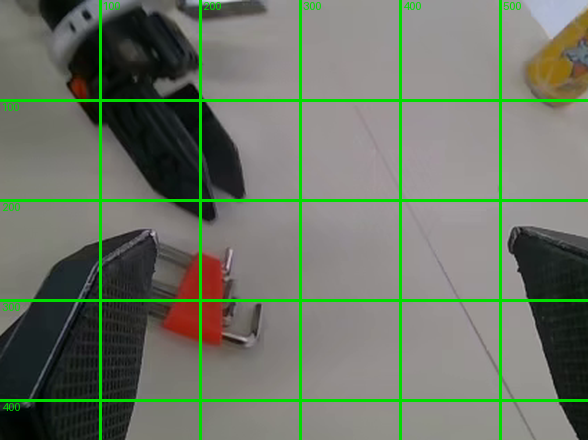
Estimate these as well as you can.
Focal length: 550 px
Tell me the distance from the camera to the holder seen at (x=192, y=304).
Close to 0.276m.
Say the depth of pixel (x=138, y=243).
Around 0.092m.
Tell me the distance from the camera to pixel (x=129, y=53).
It's about 0.272m away.
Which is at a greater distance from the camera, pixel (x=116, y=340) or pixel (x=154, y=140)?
Probably pixel (x=154, y=140).
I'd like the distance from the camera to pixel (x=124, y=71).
Looks like 0.274m.
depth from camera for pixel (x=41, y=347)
Looks like 0.061m.
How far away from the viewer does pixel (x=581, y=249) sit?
Looks like 0.085m.
